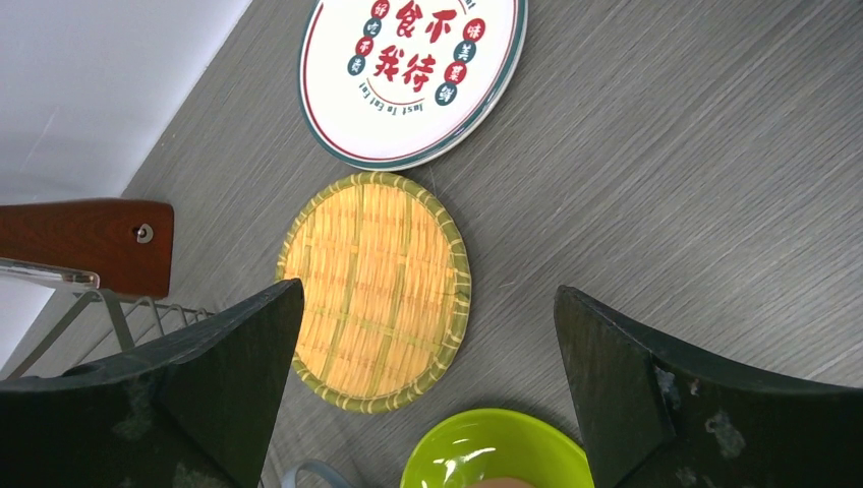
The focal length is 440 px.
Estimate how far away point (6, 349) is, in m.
0.65
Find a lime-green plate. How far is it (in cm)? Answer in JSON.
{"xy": [490, 442], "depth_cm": 28.3}
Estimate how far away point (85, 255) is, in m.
0.42
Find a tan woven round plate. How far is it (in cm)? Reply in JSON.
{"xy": [376, 254], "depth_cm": 34.2}
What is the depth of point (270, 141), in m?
0.43
